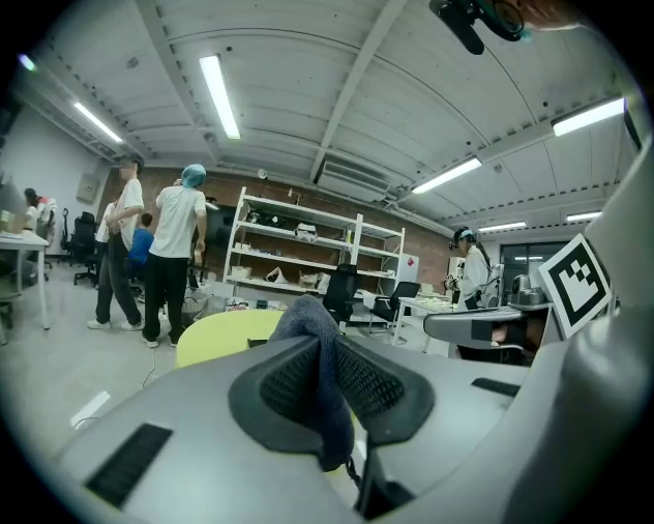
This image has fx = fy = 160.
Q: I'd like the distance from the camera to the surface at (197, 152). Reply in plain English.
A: In camera coordinates, the surface at (197, 152) has a depth of 2.4 m.
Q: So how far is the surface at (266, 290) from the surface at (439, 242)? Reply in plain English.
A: Measured point to point, the surface at (266, 290) and the surface at (439, 242) are 5.1 m apart.
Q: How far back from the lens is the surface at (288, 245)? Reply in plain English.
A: Along the camera's viewing axis, the surface at (288, 245) is 3.1 m out.
